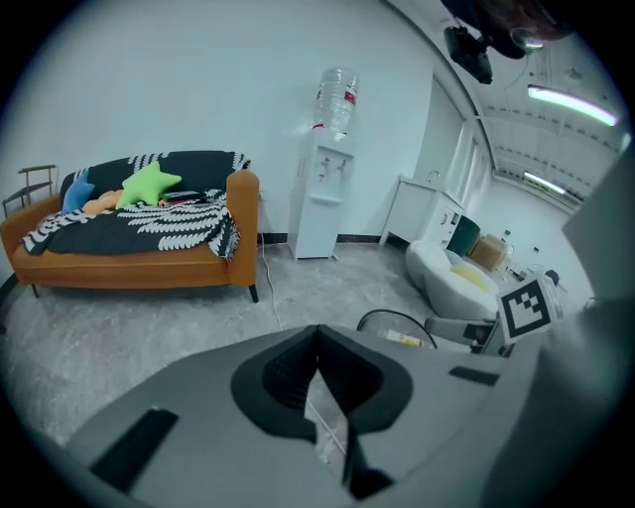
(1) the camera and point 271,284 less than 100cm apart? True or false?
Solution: true
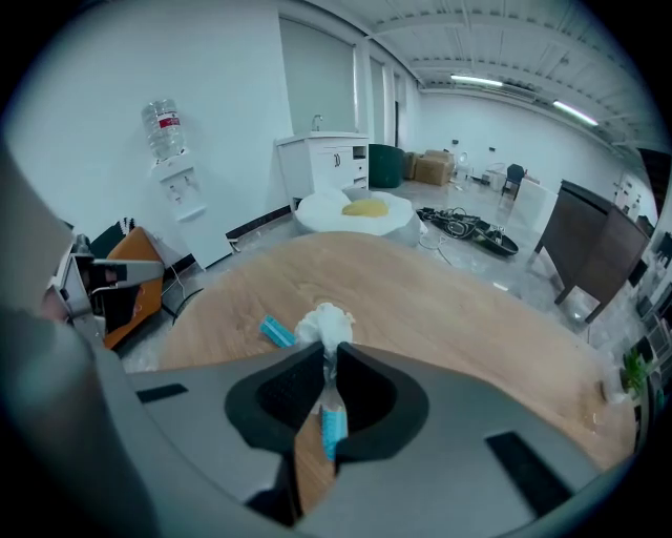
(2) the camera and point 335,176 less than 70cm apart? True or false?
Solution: false
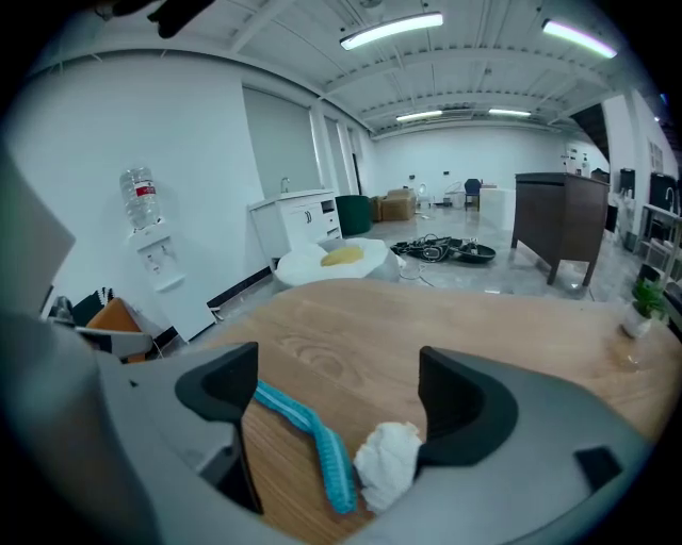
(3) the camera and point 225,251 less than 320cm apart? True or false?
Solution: true
